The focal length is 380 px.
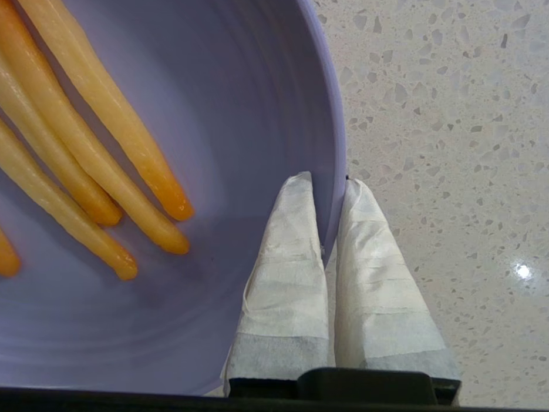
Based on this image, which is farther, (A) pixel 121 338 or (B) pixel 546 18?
(A) pixel 121 338

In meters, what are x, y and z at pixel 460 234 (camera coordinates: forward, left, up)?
(0.149, -0.075, -0.011)

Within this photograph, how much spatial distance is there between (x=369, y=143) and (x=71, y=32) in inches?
3.95

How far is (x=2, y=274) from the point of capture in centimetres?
14.7

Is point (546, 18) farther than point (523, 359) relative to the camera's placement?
No

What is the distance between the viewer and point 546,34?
11.6 centimetres

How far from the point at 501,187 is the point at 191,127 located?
11.7 centimetres

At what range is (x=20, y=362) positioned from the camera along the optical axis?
0.510 feet

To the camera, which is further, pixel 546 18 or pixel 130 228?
pixel 130 228

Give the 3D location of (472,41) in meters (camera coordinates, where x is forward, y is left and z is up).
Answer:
(0.117, -0.062, 0.052)

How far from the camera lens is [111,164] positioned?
0.131 m

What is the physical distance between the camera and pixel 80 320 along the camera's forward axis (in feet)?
0.514

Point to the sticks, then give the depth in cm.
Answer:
[52,141], 12.6 cm

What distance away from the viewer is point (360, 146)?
132 mm

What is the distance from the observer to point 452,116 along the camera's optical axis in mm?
128

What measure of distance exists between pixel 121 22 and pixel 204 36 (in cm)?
2.5

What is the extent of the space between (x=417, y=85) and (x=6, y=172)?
14.0cm

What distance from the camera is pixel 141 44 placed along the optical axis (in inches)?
4.73
